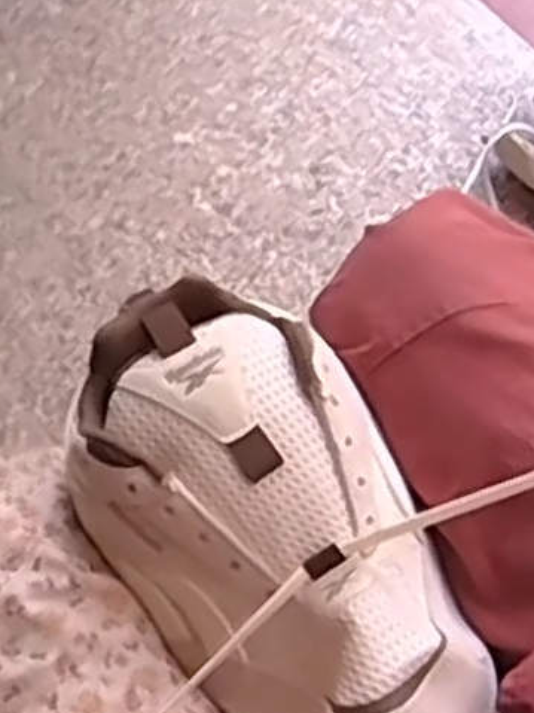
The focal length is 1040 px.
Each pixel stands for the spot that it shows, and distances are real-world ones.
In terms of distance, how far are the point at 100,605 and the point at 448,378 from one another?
16.9cm

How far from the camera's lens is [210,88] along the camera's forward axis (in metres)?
1.117

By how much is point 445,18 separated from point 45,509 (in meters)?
0.845

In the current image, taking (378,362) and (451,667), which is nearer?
(451,667)

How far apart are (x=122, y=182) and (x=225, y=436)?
711mm

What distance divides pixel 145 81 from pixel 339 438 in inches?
31.62

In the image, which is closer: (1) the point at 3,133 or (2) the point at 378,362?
(2) the point at 378,362

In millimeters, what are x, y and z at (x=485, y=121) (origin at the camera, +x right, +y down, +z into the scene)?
(221, -239, 1036)

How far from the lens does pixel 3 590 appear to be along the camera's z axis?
1.392 ft

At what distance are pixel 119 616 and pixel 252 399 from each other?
0.336 feet

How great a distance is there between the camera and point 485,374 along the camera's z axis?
436 millimetres

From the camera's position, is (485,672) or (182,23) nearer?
(485,672)

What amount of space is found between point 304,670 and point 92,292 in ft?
2.192

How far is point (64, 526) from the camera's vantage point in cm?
45.6

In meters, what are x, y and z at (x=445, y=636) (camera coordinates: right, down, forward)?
(0.069, 0.109, 0.403)

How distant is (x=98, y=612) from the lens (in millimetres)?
426

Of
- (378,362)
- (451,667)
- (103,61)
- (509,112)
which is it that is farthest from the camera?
(103,61)

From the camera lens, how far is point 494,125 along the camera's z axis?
1031 mm

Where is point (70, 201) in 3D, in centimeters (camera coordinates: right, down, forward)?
(-19.6, -15.7, 107.9)

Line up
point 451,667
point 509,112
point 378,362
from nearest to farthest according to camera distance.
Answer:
point 451,667, point 378,362, point 509,112

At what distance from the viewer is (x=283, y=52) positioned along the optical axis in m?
1.126

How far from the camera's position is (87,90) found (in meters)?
1.147

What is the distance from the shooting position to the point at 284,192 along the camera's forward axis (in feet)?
3.424
